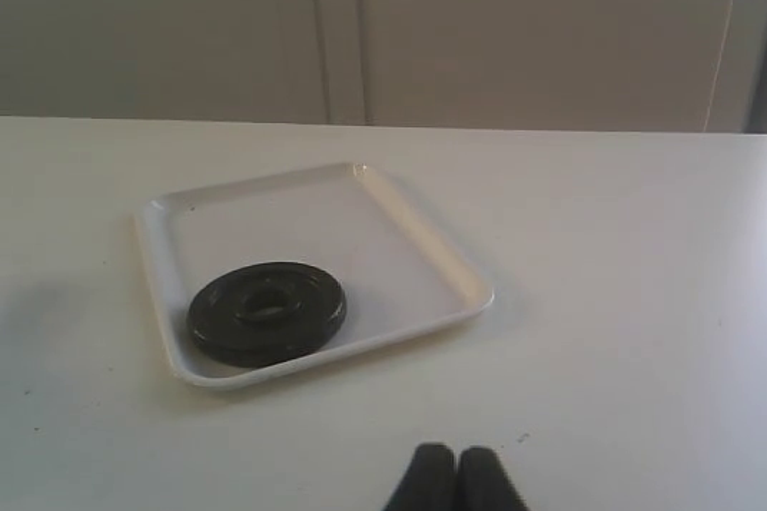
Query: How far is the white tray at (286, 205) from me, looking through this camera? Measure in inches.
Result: 22.6
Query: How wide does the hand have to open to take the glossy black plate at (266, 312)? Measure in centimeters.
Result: 9.4
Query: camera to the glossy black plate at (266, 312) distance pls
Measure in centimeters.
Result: 42.9
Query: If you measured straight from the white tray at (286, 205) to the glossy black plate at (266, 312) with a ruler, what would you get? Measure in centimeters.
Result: 16.9
